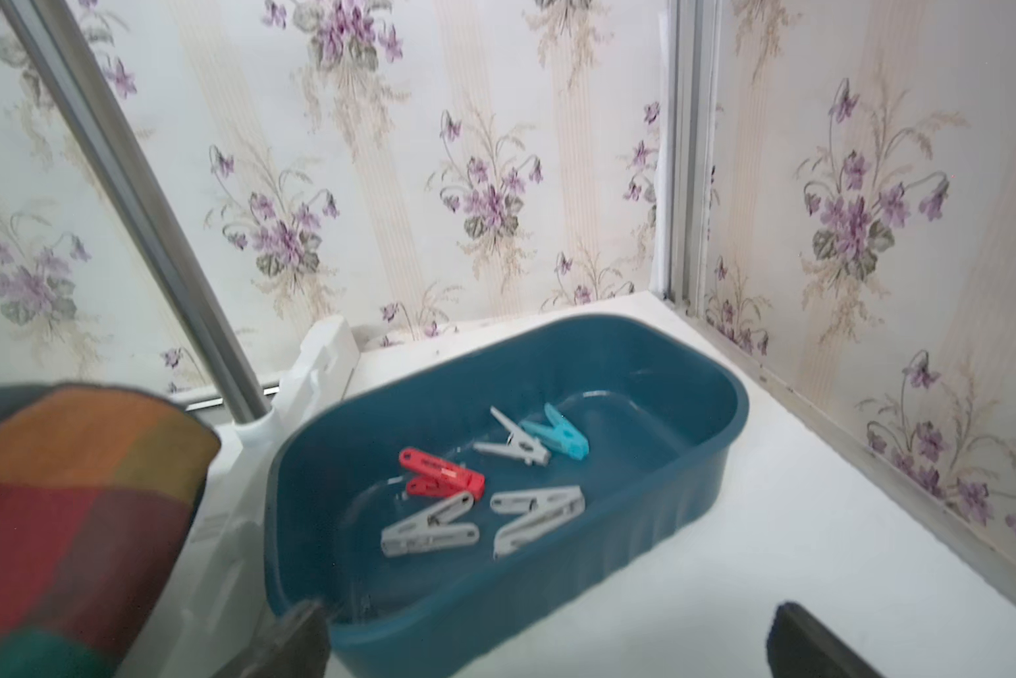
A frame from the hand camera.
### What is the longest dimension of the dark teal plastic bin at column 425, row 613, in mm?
around 244mm

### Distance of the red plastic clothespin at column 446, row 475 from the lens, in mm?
around 284mm

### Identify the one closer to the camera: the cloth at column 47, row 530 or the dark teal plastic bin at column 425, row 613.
the cloth

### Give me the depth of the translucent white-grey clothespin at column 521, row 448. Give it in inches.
around 12.2in

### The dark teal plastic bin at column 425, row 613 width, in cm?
around 16.4cm

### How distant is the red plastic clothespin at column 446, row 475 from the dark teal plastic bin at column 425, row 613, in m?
around 0.127m

